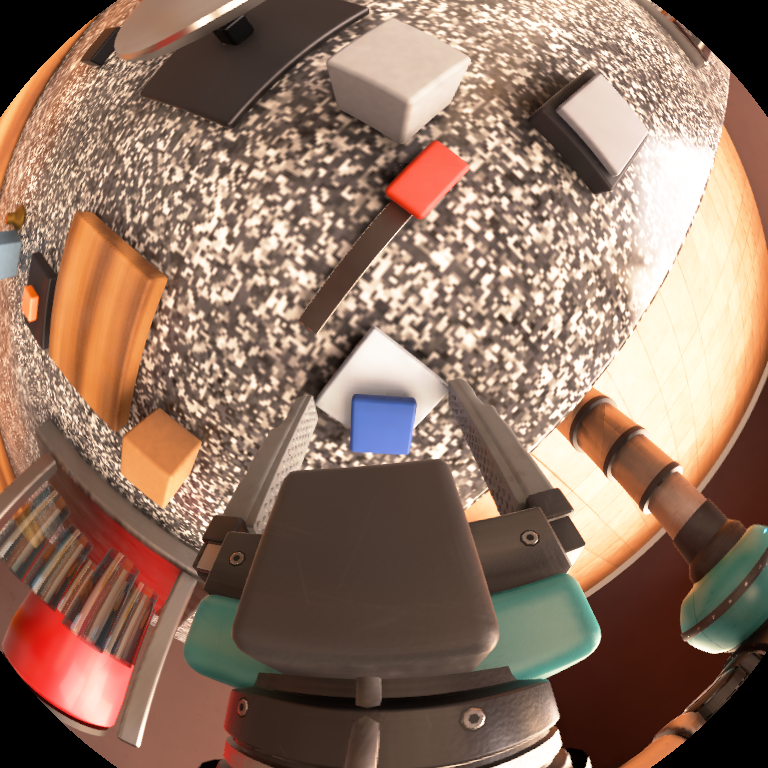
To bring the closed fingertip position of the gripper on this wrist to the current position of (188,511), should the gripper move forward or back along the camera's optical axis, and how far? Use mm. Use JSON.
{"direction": "forward", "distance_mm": 60}

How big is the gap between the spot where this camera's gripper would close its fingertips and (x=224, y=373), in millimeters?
109

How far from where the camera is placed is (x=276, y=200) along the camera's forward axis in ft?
0.43

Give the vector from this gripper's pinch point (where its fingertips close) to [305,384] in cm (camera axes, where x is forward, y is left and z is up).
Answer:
(0.8, 4.9, 0.9)

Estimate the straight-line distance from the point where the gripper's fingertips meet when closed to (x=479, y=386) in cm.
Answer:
6.6

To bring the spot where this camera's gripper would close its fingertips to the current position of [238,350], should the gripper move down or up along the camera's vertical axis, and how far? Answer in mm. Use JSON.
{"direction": "up", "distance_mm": 32}

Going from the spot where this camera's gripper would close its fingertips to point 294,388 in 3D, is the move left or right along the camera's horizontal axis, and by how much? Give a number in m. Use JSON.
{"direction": "left", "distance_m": 0.057}

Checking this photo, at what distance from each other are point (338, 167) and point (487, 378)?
0.527ft

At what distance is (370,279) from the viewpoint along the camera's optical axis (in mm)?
153

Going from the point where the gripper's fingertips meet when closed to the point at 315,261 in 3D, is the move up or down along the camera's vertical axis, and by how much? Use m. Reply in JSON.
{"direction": "up", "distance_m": 0.080}

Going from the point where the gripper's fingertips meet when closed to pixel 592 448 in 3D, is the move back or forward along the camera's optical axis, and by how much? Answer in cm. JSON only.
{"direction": "forward", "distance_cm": 33.0}

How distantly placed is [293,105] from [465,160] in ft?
0.37

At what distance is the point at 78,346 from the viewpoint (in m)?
0.14

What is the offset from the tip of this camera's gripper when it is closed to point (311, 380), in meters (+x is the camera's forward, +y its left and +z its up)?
(0.007, 0.045, 0.012)

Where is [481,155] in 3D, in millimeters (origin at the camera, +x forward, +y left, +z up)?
(123, -58, 137)

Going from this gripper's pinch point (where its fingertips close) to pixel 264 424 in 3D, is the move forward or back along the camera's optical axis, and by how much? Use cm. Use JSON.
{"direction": "forward", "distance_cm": 1.9}

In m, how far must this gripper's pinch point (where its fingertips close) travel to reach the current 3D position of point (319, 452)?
0.07

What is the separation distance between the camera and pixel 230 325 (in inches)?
6.29

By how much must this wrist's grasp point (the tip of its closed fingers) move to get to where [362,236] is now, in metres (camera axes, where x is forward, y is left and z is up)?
(-0.029, 0.010, 0.091)

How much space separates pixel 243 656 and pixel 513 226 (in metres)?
0.21
